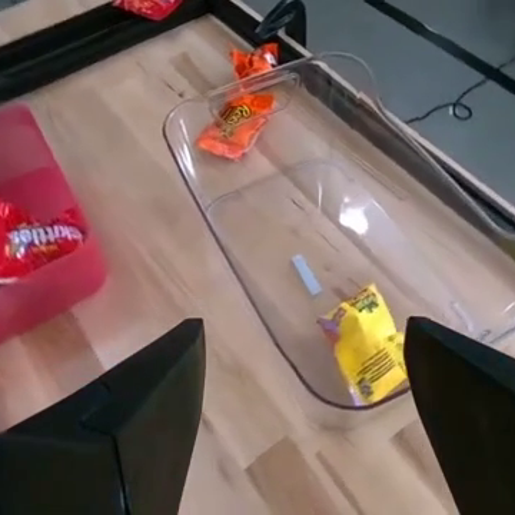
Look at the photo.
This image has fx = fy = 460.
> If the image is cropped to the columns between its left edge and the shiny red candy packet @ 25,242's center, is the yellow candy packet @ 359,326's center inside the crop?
No
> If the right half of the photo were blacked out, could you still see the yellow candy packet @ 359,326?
No
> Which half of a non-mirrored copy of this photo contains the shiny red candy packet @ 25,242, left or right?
Left
